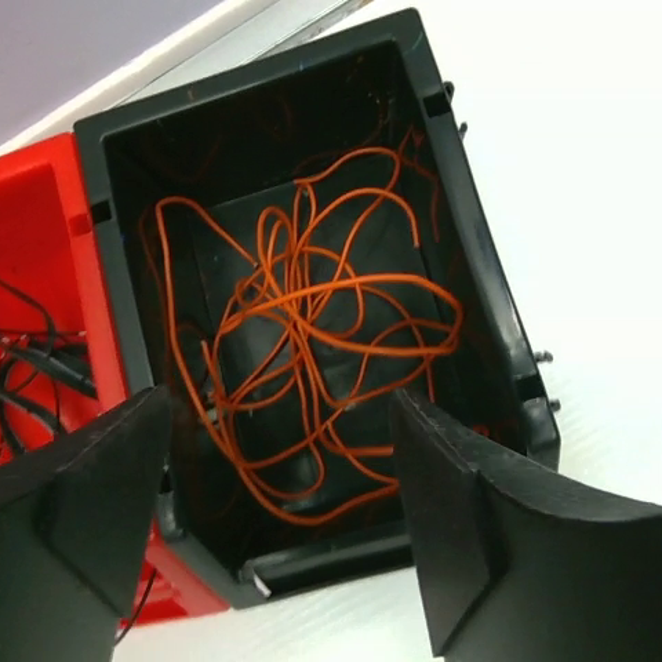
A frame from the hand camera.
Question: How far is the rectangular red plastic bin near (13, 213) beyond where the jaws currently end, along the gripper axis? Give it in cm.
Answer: 8.2

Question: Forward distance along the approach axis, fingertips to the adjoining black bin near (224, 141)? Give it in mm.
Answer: 95

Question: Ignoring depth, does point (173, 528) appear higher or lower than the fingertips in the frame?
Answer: Lower.

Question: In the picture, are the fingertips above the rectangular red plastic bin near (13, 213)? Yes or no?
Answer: No.

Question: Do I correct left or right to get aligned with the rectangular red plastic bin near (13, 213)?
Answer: left

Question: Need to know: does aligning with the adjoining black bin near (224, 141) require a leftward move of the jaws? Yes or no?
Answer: Yes.

